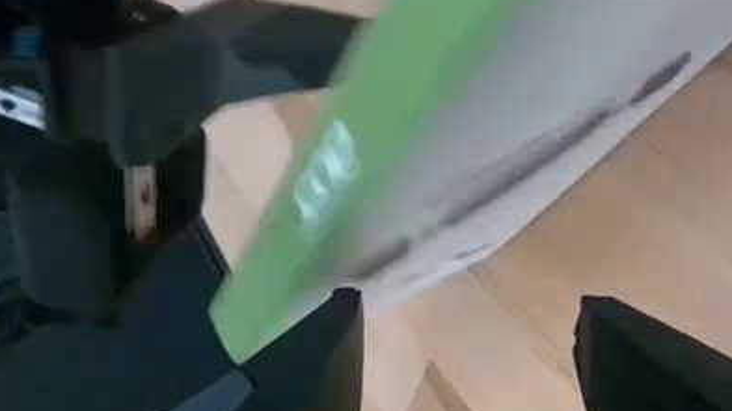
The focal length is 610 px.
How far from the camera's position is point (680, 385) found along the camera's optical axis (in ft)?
0.218

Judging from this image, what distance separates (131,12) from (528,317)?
0.124 m

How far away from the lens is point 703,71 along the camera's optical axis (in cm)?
12.1

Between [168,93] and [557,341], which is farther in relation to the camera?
[557,341]

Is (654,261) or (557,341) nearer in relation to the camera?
(654,261)

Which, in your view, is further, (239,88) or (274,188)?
(274,188)

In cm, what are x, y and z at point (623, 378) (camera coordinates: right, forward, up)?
(3.6, 8.1, -2.4)

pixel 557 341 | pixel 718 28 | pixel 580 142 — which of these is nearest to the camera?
pixel 718 28

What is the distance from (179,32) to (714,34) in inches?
4.11

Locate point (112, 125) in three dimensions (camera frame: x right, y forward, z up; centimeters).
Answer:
(-4.9, 12.1, 1.5)

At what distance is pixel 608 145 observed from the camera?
137 mm

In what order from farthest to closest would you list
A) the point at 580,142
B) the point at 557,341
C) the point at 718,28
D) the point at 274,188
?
1. the point at 274,188
2. the point at 557,341
3. the point at 580,142
4. the point at 718,28

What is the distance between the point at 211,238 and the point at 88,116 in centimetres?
30.1

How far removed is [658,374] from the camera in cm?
7.2

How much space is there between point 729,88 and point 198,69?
10.9 cm

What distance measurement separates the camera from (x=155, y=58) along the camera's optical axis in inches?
4.82

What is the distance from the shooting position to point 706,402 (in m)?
0.062

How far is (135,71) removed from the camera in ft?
0.397

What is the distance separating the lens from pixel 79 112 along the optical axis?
121 millimetres

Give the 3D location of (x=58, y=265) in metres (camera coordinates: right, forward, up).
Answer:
(-0.066, 0.136, -0.013)

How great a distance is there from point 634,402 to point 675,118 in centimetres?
7.4

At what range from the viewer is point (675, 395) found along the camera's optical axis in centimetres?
6.8

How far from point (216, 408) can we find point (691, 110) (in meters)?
0.111
